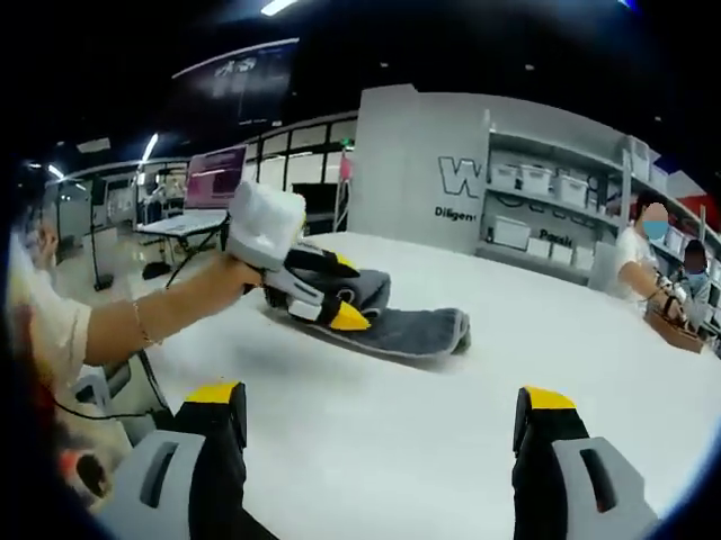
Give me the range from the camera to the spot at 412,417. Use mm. 211mm from the camera.
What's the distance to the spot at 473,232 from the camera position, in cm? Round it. It's about 257cm away.
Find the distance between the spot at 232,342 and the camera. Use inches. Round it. I'd estimate 11in.
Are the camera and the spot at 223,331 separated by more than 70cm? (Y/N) N.
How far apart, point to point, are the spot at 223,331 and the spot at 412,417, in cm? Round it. I'd say 30cm.
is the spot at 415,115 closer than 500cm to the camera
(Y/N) Y.
